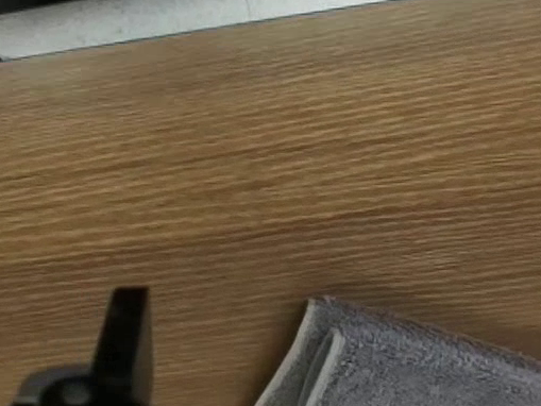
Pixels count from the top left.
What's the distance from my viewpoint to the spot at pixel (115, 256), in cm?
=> 43.1 centimetres
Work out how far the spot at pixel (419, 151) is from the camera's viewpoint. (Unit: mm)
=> 436 millimetres
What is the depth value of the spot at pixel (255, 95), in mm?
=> 426 millimetres
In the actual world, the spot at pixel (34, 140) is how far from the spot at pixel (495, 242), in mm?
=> 263 millimetres
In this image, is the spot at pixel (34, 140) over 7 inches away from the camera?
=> yes
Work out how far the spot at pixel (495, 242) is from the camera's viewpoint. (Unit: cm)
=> 44.6 centimetres
